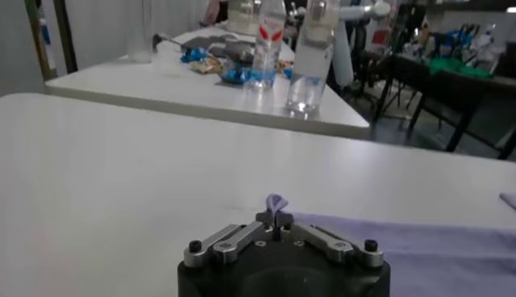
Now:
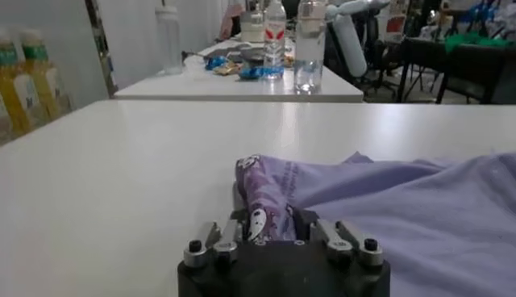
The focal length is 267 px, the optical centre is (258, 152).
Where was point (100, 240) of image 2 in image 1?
out of view
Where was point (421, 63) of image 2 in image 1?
[402, 80]
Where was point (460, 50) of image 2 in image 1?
[444, 75]
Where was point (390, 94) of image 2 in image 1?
[369, 105]
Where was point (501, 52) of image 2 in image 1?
[484, 83]
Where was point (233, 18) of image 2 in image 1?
[221, 3]
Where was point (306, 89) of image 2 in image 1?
[302, 110]
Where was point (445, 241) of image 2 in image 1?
out of view
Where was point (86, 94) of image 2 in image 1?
[13, 74]
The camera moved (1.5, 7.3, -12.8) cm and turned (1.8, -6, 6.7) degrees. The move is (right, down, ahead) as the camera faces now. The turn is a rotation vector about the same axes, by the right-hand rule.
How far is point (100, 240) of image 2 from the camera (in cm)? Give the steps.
Same point in image 1: out of view, so can't triangulate
Depth ≈ 21.1 cm
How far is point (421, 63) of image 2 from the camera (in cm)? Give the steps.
Same point in image 1: (402, 80)
Lens distortion: small
Without the rotation = (402, 80) rotated by (-1.8, 6, -6.7) degrees = (429, 66)
Disparity in x = 429 - 421 = 8 px, too small to triangulate
Depth ≈ 253.1 cm
